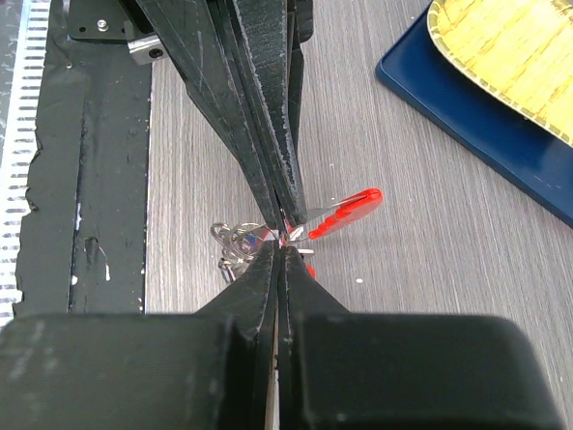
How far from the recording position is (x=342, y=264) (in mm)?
347

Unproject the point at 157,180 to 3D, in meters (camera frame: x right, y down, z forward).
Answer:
(-0.119, -0.032, 0.346)

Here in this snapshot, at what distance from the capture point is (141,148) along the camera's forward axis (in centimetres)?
35.1

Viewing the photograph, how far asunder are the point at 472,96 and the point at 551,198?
0.13 meters

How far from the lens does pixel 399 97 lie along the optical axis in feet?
1.30

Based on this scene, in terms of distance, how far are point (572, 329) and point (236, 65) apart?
1.327ft

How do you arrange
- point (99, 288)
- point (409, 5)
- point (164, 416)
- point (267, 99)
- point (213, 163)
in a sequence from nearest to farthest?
point (164, 416) → point (267, 99) → point (99, 288) → point (213, 163) → point (409, 5)

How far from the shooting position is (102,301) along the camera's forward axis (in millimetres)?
316

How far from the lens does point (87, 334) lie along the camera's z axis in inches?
1.32

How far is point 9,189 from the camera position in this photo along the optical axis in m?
0.33

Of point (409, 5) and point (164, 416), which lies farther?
point (409, 5)

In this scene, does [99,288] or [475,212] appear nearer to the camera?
[99,288]

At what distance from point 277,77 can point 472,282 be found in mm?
317

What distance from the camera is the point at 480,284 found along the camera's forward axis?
0.36 metres

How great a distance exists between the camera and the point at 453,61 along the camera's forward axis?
1.207 feet

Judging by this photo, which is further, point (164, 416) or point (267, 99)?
point (267, 99)

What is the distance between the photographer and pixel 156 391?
31 mm

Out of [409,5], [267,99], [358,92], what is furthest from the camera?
[409,5]

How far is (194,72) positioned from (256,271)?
62mm

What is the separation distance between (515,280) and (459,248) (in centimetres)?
6.2

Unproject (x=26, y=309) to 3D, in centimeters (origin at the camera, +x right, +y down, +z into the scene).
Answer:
(-21.3, 7.7, 30.7)

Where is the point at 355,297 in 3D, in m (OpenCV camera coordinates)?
(0.062, 0.074, 0.341)

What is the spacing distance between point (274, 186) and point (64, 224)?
27.0 cm
